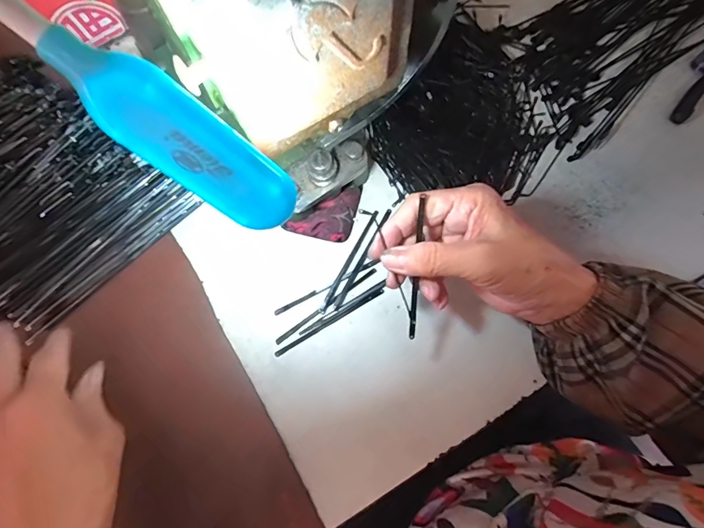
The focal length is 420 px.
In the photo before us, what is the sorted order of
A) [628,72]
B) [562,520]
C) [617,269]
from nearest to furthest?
[562,520] < [617,269] < [628,72]

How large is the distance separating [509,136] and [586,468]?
0.291m

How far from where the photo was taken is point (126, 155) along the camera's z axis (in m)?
0.376

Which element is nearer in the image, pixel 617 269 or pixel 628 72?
pixel 617 269

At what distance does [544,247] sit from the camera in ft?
0.862

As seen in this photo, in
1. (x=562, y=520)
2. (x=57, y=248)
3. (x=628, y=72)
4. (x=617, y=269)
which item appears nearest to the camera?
(x=562, y=520)

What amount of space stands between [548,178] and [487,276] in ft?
0.561

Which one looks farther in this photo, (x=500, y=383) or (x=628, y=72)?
(x=628, y=72)

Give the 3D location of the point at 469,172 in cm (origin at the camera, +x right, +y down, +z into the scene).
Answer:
(10.3, -7.9, 36.7)

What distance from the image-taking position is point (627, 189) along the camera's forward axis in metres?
0.370

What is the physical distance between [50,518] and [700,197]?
0.522 meters

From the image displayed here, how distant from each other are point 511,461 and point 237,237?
0.323 meters

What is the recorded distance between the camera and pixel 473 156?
1.219 feet

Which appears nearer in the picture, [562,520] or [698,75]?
[562,520]

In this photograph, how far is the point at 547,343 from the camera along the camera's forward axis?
30.7cm

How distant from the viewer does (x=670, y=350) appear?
266 millimetres

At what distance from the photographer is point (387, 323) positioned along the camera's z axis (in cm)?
34.1

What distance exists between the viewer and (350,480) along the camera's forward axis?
0.313m

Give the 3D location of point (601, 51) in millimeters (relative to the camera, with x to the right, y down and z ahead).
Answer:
(242, -206, 406)

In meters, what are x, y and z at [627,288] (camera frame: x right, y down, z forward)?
(0.177, 0.016, 0.268)

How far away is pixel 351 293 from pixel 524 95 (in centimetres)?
25.0

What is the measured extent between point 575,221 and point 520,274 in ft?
0.483

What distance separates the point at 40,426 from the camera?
239mm
